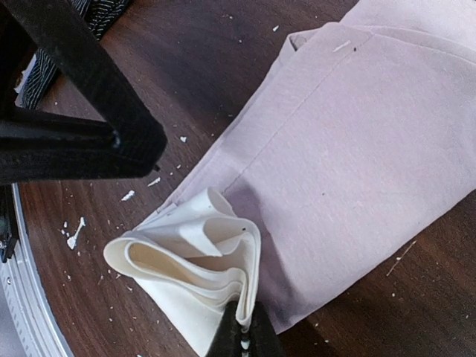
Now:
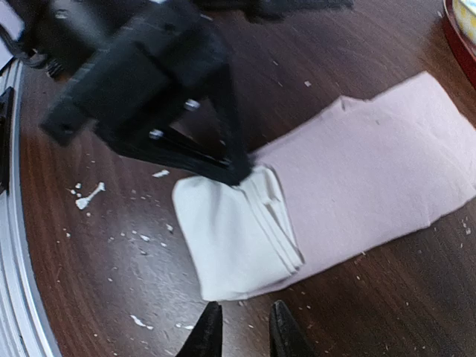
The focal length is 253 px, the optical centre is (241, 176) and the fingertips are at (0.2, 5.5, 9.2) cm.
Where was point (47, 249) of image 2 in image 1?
[57, 293]
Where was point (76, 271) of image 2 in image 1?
[83, 313]
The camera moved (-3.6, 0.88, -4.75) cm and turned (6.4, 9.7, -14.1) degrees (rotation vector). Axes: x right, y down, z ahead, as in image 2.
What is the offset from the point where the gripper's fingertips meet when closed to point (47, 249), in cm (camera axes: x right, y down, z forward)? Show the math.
Same point in image 1: (57, 293)
Lens distortion: too large to triangulate
Depth by eye ≈ 17.0 cm
Right of the camera ≈ -17.0 cm
Down from the camera ≈ 6.4 cm
Offset = (right, down, depth) - fingertips = (-17.0, 6.4, 17.0) - (0.2, 5.5, 9.2) = (-17.2, 0.9, 7.8) cm
If I closed now, would that point be between the fingertips? no
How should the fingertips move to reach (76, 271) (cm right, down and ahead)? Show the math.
Same point in image 1: (83, 313)
Lens distortion: too large to triangulate
Depth by eye ≈ 15.9 cm
Right of the camera ≈ -12.8 cm
Down from the camera ≈ 7.4 cm
Offset = (right, down, depth) - fingertips = (-12.8, 7.4, 15.9) - (0.2, 5.5, 9.2) = (-13.0, 1.9, 6.7) cm
If I closed now, would that point be between the fingertips? no
